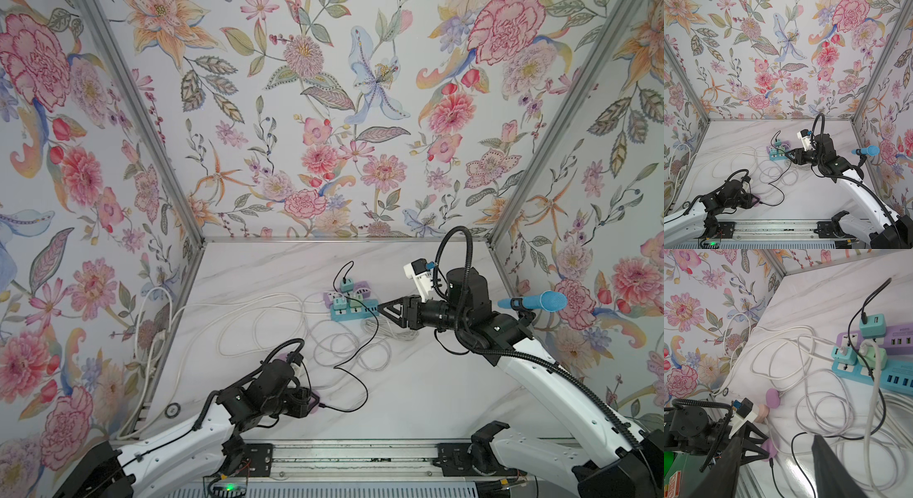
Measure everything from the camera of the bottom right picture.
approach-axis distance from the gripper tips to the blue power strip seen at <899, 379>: 0.16 m
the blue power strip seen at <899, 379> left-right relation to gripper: right
